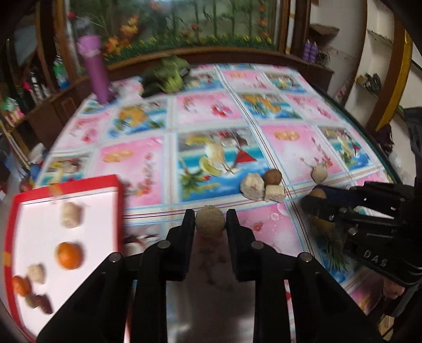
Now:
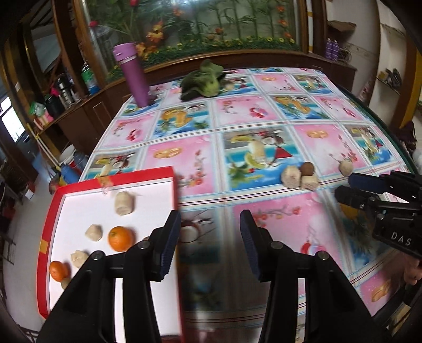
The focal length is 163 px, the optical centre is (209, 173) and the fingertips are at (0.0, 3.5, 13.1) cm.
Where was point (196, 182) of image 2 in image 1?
[143, 191]
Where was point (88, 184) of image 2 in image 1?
[40, 192]
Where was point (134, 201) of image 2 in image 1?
[81, 213]
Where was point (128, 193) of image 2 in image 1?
[74, 204]
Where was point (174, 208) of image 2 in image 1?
[117, 221]
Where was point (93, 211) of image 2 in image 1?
[45, 223]
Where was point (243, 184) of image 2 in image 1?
[195, 195]
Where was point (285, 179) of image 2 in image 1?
[245, 189]
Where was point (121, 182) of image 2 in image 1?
[69, 190]
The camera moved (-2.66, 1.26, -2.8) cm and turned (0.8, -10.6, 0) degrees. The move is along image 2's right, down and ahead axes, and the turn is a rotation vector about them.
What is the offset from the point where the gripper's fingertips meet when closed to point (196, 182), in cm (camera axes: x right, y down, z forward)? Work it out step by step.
Same point in image 1: (143, 191)
Lens distortion: too large to triangulate
Depth by eye ≈ 22.7 cm
Right of the camera = (x - centre x) × depth / focal length = (196 - 209) × 22.7 / 163 = -1.8 cm
Down from the camera = (y - centre y) × depth / focal length = (182 - 173) × 22.7 / 163 = 1.3 cm
Offset = (right, down, depth) - fingertips = (-1.8, 1.3, 22.7) - (0.0, 3.5, 13.1) = (-1.8, -2.2, 9.6) cm
Would the fingertips close on that exact spot? no
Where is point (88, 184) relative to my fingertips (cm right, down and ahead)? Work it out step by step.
Same point in image 1: (40, 192)
Lens distortion: too large to triangulate
Depth by eye ≈ 21.9 cm
Right of the camera ≈ -20.5 cm
Down from the camera ≈ 1.8 cm
Offset = (right, down, depth) - fingertips = (-20.5, 1.8, 21.9) - (0.0, 3.5, 13.1) = (-20.5, -1.7, 8.8) cm
Would the fingertips close on that exact spot? no
